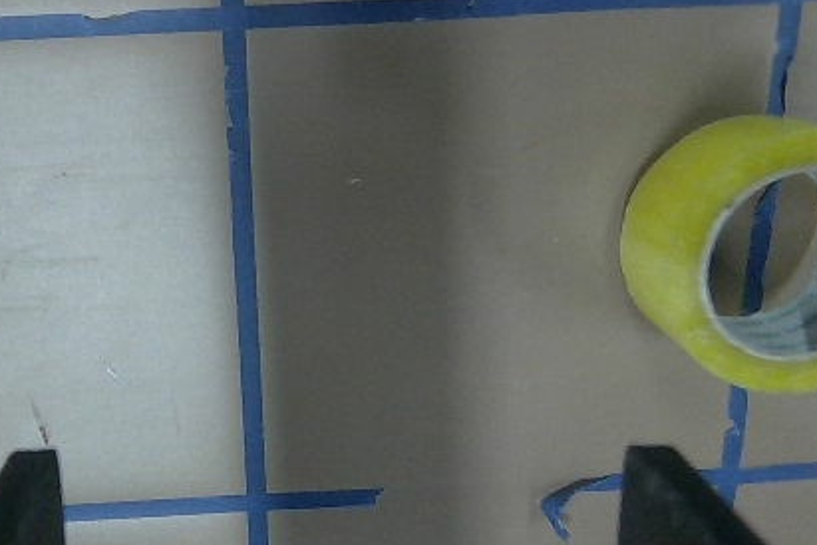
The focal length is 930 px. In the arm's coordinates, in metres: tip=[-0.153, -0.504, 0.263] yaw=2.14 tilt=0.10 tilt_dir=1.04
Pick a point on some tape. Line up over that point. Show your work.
Tape: at (798, 345)
Spot straight below the gripper: (285, 159)
Error right in the picture ≈ 0.219 m
Error up in the picture ≈ -0.079 m
Picture right, in the arm's axes = (cos(yaw), sin(yaw)) = (cos(2.14), sin(2.14)) = (-0.539, 0.842)
Picture up, in the arm's axes = (-sin(yaw), cos(yaw)) = (-0.842, -0.539)
Move = error right * picture right + error up * picture up = 0.219 * (-0.539, 0.842) + (-0.079) * (-0.842, -0.539) = (-0.052, 0.227) m
New position = tip + move = (-0.153, -0.504) + (-0.052, 0.227) = (-0.205, -0.277) m
Length of the move = sqrt((-0.052)^2 + 0.227^2) = 0.233 m
Lined up already (within 0.02 m)? 0.233 >= 0.02, so no
